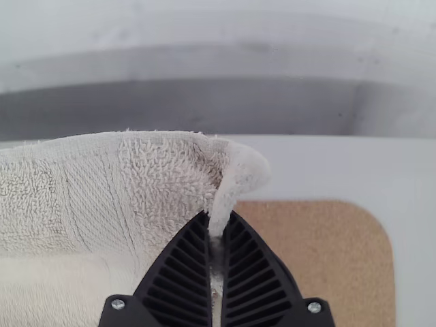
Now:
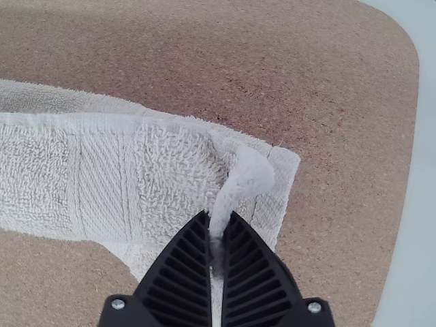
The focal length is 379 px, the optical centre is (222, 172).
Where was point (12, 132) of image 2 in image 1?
out of view
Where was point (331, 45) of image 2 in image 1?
hidden
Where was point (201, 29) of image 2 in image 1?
hidden
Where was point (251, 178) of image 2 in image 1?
moved
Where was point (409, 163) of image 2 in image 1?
out of view
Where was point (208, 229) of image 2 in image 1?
moved
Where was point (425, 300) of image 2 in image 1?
out of view
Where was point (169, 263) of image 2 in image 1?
on the gripper
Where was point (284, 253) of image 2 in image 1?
out of view
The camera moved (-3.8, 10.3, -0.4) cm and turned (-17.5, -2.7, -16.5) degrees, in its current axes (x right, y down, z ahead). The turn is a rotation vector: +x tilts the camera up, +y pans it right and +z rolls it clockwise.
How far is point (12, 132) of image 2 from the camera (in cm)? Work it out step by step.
In image 1: out of view, so can't triangulate
Depth ≈ 18.0 cm
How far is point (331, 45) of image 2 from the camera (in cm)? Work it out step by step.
In image 1: hidden, so can't triangulate
Depth ≈ 23.8 cm
